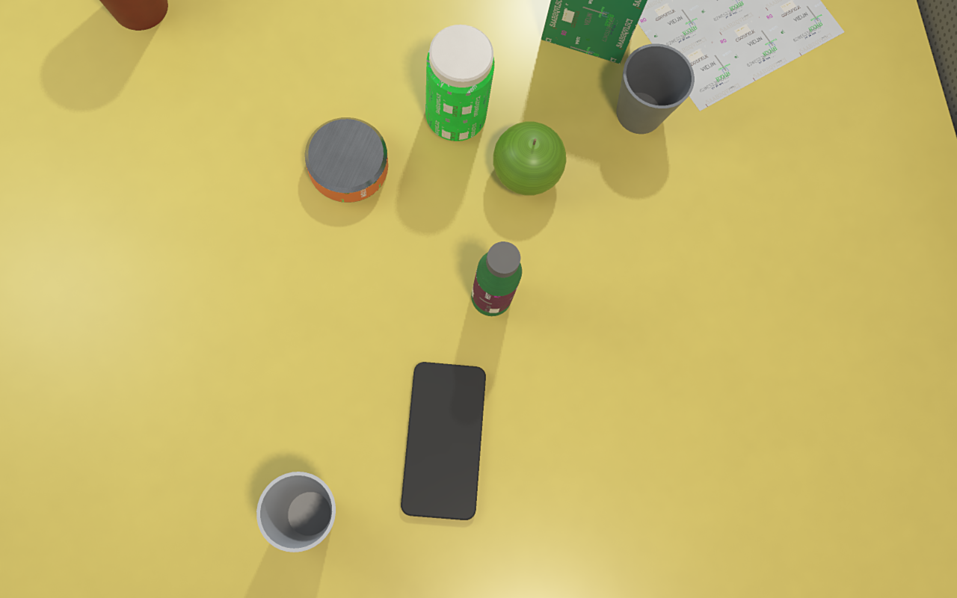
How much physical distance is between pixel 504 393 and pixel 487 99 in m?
0.300

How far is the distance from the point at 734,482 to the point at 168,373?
0.573 metres

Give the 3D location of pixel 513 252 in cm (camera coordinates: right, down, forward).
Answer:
(3.1, -4.2, 77.0)

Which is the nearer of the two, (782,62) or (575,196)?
(575,196)

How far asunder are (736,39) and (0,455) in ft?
2.931

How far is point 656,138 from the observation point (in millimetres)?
957

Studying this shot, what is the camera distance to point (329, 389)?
0.859 metres

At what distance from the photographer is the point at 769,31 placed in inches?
39.46

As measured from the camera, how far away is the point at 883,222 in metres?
0.949

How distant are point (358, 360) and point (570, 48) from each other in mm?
426

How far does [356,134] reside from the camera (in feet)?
2.936

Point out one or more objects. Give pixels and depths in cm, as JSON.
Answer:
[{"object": "can", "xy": [347, 159], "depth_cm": 88.7}, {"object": "phone", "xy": [443, 441], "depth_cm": 84.6}]

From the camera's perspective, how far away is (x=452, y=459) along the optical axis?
0.842 m

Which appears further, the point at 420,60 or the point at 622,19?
the point at 420,60

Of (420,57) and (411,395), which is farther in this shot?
(420,57)

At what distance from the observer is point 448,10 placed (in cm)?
98.1

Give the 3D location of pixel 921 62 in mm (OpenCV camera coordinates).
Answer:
(516, -276, 1006)

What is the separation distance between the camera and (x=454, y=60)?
81.7 centimetres
